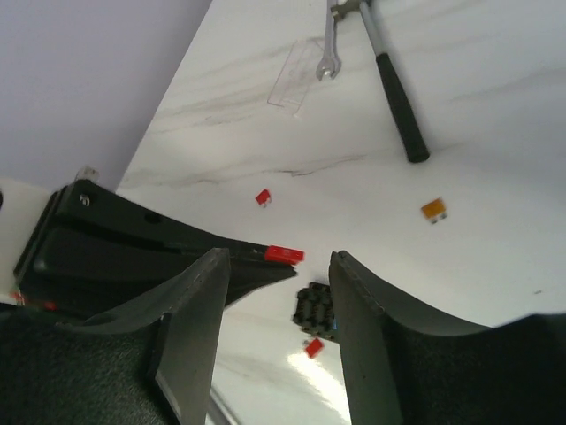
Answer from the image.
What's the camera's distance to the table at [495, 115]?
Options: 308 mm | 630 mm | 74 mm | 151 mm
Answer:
308 mm
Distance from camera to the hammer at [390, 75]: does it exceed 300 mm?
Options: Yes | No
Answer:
Yes
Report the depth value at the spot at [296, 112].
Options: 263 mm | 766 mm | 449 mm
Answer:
449 mm
